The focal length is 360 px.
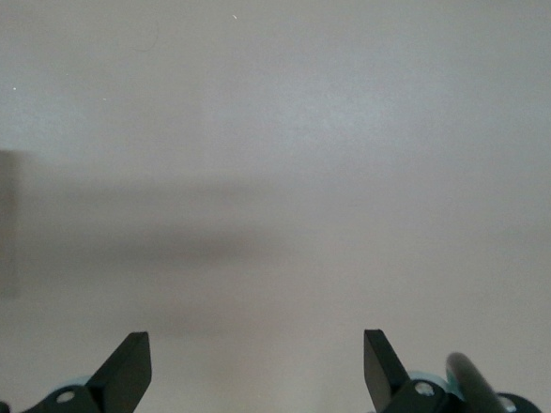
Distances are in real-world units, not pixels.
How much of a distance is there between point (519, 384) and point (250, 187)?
610mm

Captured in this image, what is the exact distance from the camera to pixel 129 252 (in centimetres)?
61.8

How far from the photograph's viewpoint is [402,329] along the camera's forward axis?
0.638 metres

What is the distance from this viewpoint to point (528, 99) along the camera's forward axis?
570mm

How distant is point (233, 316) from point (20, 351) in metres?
0.387

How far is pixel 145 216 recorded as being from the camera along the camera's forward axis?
607 millimetres

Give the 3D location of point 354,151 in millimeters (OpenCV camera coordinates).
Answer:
(128, -89, 586)

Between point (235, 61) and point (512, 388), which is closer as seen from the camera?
point (235, 61)

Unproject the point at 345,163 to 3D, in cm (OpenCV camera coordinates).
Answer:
(11.5, -6.9, 59.0)

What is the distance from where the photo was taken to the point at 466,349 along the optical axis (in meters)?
0.644

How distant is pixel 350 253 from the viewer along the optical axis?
2.019 feet

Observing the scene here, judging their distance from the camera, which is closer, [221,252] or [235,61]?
[235,61]

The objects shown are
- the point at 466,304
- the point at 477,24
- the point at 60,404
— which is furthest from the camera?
the point at 466,304

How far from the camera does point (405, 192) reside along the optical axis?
0.597 meters

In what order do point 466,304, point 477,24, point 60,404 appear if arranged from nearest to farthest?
1. point 60,404
2. point 477,24
3. point 466,304

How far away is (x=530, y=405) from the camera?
94 mm

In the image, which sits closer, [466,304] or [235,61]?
[235,61]

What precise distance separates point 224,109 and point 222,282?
0.945 feet

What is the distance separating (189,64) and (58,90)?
0.211 meters

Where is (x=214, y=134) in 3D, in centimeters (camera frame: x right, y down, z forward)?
(-9.8, -11.5, 58.3)

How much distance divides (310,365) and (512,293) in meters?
0.379

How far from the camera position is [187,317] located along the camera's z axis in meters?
0.637

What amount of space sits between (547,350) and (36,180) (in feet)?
3.073
